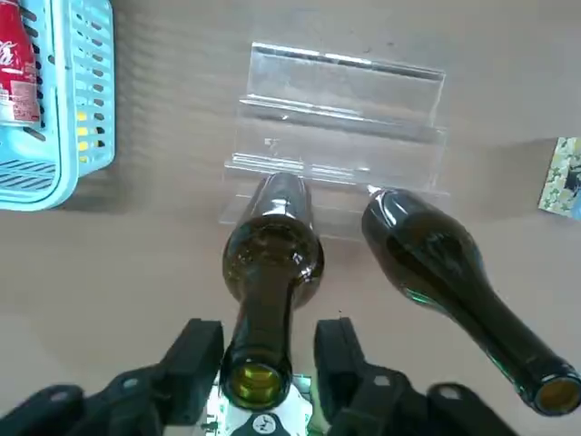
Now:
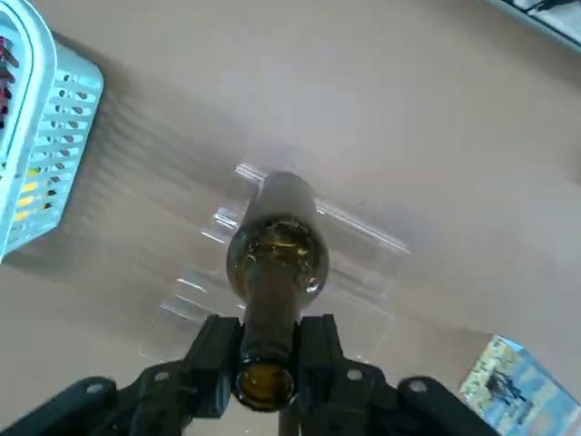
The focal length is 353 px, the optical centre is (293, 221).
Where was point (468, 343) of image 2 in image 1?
[534, 156]
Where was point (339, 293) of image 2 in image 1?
[389, 143]
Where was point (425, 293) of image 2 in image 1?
[473, 117]
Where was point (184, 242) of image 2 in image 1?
[229, 139]
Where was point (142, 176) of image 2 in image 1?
[173, 88]
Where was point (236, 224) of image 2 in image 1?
[271, 105]
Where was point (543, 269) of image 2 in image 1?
out of view
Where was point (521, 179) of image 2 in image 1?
out of view
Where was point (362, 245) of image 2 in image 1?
[396, 86]
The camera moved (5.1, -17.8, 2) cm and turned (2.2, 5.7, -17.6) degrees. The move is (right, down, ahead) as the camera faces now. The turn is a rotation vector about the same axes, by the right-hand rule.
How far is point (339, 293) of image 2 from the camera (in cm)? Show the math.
Same point in image 1: (389, 143)
Lens distortion: small
With the camera's turn undone = (389, 143) rotated by (-2.2, -5.7, 17.6) degrees = (369, 185)
Parallax in y = 185 - 293 = -108 px
Pixels from centre = 185 - 221 = -36 px
Depth = (focal length × move down - pixels from centre × move ahead) / parallax = (353 × (-17.8) - (-36) × 2) / (-108) = (-6283.4 - (-72)) / (-108) = -6211.4 / (-108) = 57.5 cm
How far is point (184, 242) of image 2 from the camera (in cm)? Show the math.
Same point in image 1: (229, 139)
Lens distortion: small
With the camera's turn undone = (229, 139) rotated by (-2.2, -5.7, 17.6) degrees = (220, 131)
Parallax in y = 131 - 242 = -111 px
Pixels from centre = 131 - 221 = -90 px
Depth = (focal length × move down - pixels from centre × move ahead) / parallax = (353 × (-17.8) - (-90) × 2) / (-111) = (-6283.4 - (-180)) / (-111) = -6103.4 / (-111) = 55.0 cm
